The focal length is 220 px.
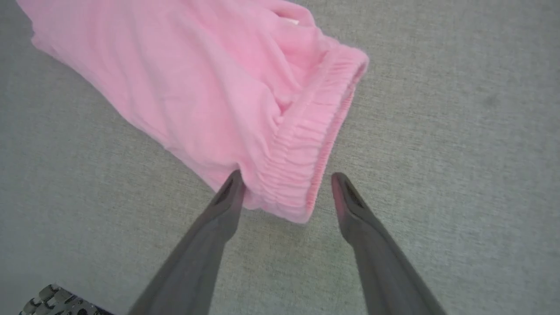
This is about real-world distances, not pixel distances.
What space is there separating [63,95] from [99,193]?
0.301ft

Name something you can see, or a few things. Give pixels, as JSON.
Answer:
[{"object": "waistband", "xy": [302, 144]}]

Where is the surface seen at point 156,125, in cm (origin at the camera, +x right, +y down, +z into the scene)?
(-8.4, -2.1, 14.8)

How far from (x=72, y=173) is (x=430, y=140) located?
27.0 cm

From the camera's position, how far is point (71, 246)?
0.17 meters

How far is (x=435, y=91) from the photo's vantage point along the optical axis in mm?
136

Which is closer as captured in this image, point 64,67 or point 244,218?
point 244,218

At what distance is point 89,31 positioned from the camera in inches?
6.67

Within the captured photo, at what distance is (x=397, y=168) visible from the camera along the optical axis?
13.3 cm

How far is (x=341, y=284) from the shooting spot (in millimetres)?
134

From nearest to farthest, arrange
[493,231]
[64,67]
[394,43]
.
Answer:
[493,231], [394,43], [64,67]

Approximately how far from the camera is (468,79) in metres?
0.13

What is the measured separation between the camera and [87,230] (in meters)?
0.17

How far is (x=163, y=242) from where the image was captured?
0.16 metres

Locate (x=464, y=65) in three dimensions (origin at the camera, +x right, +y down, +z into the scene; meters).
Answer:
(0.121, -0.059, 0.136)

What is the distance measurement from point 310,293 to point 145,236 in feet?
0.42

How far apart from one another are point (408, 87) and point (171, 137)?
15.9cm

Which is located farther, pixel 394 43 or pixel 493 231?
pixel 394 43
